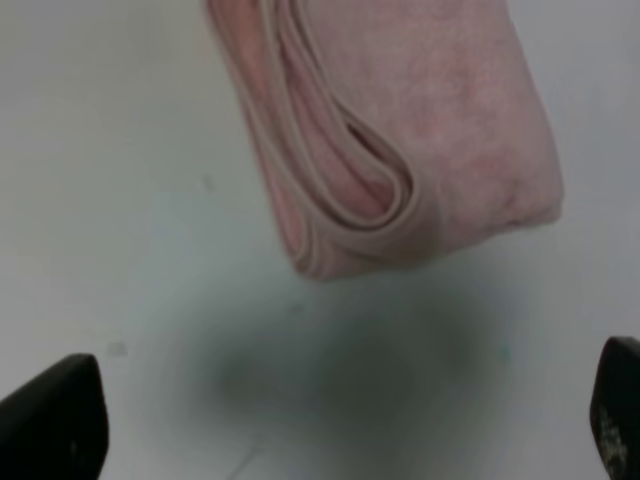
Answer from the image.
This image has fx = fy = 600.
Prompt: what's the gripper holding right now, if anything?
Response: nothing, it's empty

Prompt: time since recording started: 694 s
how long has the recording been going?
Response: it's been going for 694 seconds.

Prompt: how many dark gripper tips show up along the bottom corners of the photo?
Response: two

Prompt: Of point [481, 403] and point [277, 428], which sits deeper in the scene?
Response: point [481, 403]

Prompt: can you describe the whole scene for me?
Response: a folded pink cloth that looks like a towel lies on a plain whitish surface, near the top of the view. black gripper tips poke in at the lower corners, and there's a soft shadow on the surface between them. the picture is a bit blurry.

